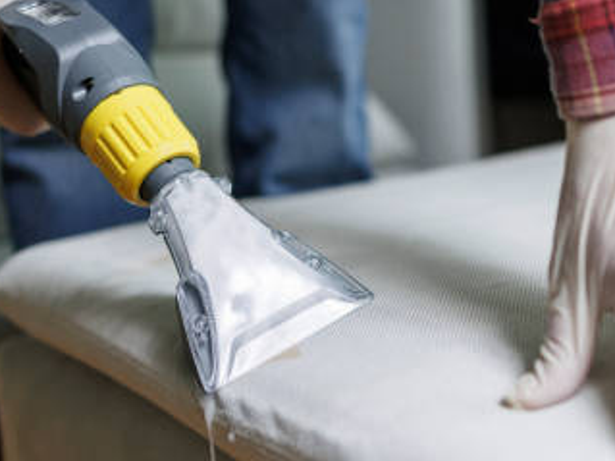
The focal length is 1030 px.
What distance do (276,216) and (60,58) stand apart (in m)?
0.27

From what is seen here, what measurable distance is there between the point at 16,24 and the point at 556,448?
1.23 feet

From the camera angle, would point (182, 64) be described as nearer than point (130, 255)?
No

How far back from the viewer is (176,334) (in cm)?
56

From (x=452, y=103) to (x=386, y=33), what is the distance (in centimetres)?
16

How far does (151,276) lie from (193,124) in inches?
30.3

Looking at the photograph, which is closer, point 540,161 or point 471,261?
point 471,261

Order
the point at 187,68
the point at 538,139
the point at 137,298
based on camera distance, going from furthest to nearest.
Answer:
the point at 538,139 > the point at 187,68 > the point at 137,298

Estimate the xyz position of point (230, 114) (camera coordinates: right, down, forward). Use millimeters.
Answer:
(-79, -119, 1078)

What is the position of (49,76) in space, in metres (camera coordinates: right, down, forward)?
(-0.14, -0.08, 0.56)

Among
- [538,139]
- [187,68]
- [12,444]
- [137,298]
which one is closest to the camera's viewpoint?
[137,298]

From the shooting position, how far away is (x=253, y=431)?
0.47m

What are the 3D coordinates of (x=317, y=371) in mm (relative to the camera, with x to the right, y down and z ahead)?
(5, 66, 477)

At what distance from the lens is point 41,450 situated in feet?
2.35

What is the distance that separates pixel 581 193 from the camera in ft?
1.39

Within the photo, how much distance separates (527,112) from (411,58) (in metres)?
0.65

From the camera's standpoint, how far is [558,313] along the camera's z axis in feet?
1.38

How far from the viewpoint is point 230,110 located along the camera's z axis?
1.08 m

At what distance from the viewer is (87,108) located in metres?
0.54

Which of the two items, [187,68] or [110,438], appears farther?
[187,68]

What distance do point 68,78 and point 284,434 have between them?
23 centimetres

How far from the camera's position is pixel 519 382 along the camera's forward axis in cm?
41

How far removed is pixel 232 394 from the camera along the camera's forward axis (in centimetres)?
49
